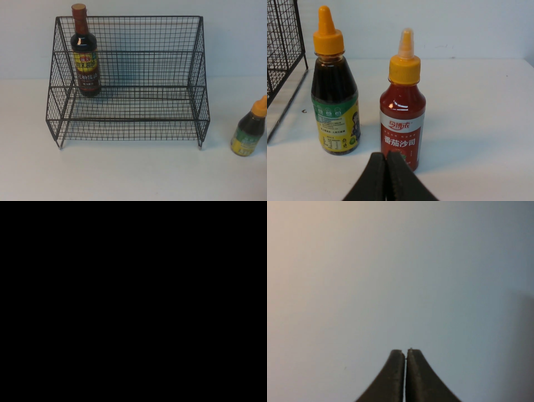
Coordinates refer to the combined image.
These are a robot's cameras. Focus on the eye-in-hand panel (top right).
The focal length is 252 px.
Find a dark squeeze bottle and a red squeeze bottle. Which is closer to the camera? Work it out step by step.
Dark squeeze bottle: pixel (334, 106), depth ≈ 28.9 cm
Red squeeze bottle: pixel (402, 111), depth ≈ 25.5 cm
Comparison: 25.5 < 28.9
Answer: red squeeze bottle
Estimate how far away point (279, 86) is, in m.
0.416
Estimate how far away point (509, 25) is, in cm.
55.6
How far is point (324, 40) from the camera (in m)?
0.260
